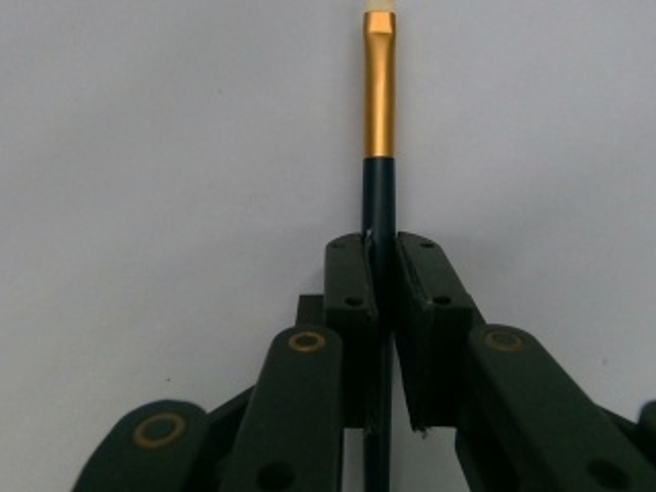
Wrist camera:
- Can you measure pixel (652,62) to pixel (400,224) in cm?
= 7.8
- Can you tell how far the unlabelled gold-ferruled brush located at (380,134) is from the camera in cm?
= 9.7
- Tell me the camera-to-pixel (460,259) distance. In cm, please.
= 11.3
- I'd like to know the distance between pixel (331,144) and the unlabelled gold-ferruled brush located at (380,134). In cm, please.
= 2.1
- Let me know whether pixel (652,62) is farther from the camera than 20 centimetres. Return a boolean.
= false
